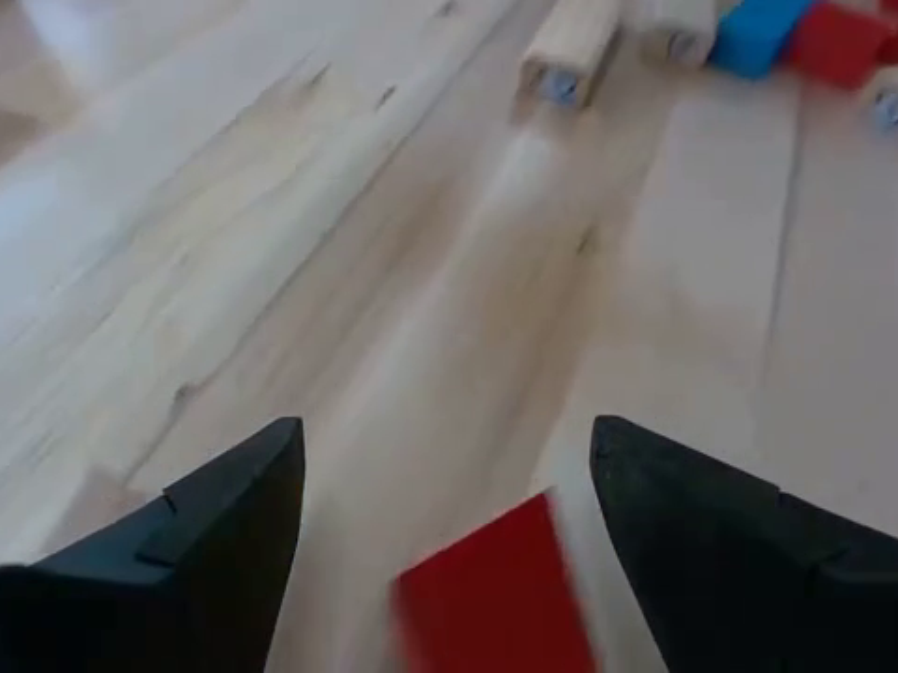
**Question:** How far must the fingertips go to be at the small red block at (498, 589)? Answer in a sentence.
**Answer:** From the end effector fingertips to the small red block at (498, 589) it is 2.9 centimeters.

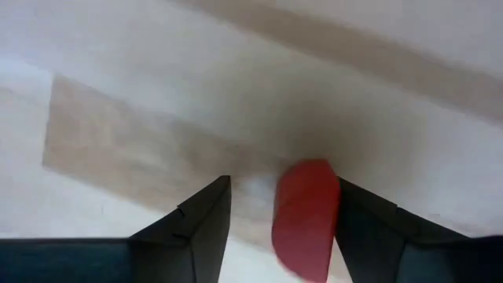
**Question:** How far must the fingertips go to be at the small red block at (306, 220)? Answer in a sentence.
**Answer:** From the end effector fingertips to the small red block at (306, 220) it is 2.4 centimeters.

